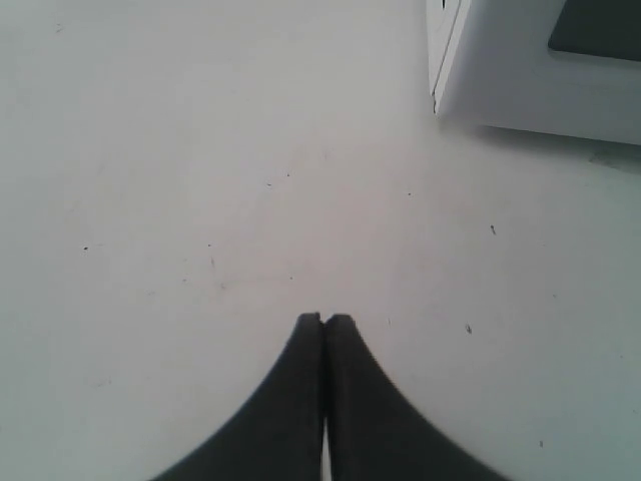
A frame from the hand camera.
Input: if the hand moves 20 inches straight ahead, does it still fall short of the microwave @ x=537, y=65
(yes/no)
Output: No.
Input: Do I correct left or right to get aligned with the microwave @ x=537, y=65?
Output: Right.
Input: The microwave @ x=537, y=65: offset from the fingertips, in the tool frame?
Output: Right 5.4 inches, then up 2.0 inches, then forward 9.0 inches.
